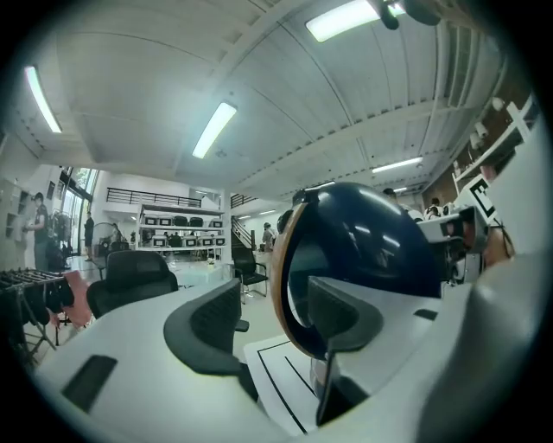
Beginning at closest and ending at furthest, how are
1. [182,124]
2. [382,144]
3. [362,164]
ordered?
[182,124] → [382,144] → [362,164]

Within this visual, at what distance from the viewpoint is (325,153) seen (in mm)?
2558

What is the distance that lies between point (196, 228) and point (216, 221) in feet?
1.721

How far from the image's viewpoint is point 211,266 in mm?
2133

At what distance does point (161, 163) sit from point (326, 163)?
12.634 feet

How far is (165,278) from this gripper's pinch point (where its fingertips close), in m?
0.817

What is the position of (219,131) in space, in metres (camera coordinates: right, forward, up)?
(-0.697, 1.387, 1.069)

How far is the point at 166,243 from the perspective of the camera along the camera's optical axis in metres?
2.099

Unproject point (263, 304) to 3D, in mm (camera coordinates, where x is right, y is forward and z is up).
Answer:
(-190, 2018, -1548)

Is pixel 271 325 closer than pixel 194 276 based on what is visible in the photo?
Yes

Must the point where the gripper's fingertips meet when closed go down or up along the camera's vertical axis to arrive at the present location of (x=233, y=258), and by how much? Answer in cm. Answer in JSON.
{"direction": "down", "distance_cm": 75.3}

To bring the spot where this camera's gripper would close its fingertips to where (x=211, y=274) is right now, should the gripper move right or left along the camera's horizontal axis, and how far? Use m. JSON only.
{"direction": "left", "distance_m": 0.993}

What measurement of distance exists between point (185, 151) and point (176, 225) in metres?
1.476

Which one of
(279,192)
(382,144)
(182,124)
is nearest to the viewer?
(182,124)

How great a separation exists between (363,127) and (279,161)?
178.2 cm

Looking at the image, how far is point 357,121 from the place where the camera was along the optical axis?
63.90 inches

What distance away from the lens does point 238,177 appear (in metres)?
3.535

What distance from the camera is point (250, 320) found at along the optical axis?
158.3 centimetres

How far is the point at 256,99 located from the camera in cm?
130.8

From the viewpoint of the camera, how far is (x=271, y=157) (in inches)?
104.88

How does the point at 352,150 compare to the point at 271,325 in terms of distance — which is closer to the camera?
the point at 271,325

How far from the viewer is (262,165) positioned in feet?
9.847

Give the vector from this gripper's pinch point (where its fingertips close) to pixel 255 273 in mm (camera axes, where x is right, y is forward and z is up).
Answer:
(-400, 2365, -1099)

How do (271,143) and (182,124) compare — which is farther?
(271,143)

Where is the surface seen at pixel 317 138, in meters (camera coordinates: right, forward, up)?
(0.782, 2.123, 1.425)

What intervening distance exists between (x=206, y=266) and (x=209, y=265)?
0.088m

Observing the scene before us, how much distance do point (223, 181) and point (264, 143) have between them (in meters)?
1.923
